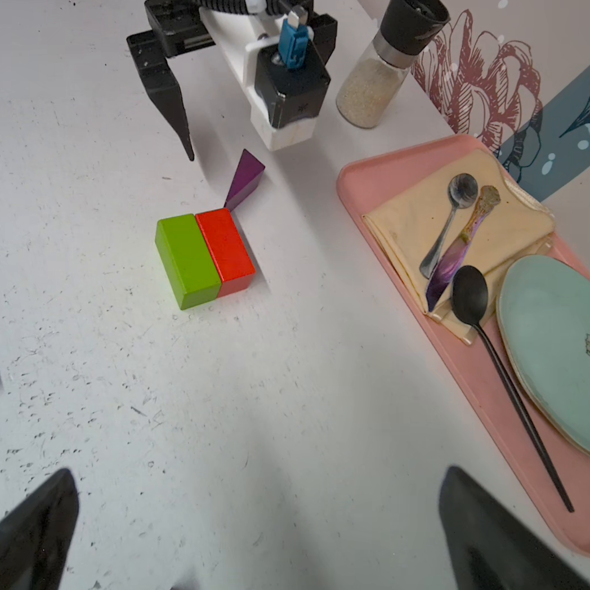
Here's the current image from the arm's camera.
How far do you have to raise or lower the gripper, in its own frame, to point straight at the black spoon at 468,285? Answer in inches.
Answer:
down 3.5 inches
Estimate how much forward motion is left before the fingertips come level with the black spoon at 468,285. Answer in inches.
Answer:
10.5 inches
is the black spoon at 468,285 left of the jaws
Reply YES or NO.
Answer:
NO
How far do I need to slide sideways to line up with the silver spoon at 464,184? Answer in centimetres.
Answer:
right 23.5 centimetres
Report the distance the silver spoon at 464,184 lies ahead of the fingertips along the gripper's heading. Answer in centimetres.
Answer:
38.2 centimetres
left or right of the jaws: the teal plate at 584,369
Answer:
right
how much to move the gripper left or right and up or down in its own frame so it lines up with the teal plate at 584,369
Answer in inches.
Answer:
right 12.9 inches; down 6.6 inches
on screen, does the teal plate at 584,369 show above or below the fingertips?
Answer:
above
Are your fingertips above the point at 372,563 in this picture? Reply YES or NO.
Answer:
YES
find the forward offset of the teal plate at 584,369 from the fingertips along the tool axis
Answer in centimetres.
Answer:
24.5 centimetres
